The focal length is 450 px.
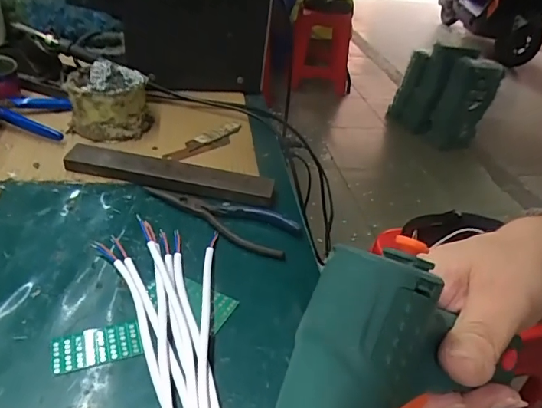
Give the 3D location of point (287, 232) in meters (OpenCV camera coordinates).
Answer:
(0.015, 0.027, 0.419)

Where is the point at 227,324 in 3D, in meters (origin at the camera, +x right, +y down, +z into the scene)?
(-0.032, 0.088, 0.330)

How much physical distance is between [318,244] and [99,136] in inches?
44.61

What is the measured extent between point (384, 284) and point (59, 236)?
0.324 m

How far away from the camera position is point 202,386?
28.3 centimetres

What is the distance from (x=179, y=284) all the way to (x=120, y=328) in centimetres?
5.4

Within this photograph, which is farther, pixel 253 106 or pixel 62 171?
pixel 253 106

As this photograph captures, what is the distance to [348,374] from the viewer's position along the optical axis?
15.2 cm

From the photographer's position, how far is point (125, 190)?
45.0 cm

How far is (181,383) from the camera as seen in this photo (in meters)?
0.285

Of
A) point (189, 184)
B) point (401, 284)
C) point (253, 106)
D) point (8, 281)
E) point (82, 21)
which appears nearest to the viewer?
point (401, 284)

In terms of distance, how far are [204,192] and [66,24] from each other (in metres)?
0.487

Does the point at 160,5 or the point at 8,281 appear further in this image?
the point at 160,5

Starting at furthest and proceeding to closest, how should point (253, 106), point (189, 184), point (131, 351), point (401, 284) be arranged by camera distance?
point (253, 106) > point (189, 184) > point (131, 351) > point (401, 284)

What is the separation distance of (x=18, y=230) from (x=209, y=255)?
0.556ft

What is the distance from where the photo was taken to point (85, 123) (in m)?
0.502

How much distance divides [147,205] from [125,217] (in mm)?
26

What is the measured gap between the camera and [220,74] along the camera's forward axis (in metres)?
0.713

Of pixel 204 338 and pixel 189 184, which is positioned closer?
pixel 204 338

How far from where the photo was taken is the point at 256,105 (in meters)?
0.617

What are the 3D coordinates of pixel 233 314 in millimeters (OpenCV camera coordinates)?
(-28, 83, 338)

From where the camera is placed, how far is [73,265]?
0.362 m

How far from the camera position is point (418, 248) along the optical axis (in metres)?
0.178
